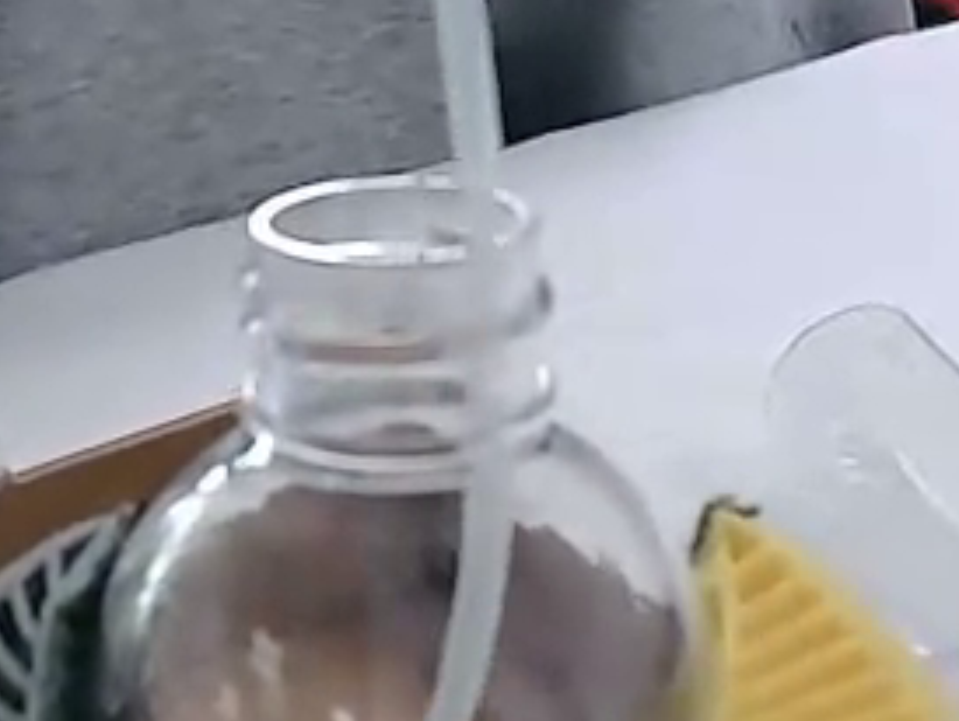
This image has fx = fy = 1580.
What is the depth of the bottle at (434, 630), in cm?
11.1
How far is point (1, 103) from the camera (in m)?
0.546
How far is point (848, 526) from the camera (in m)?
0.359
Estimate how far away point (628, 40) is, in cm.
57.2
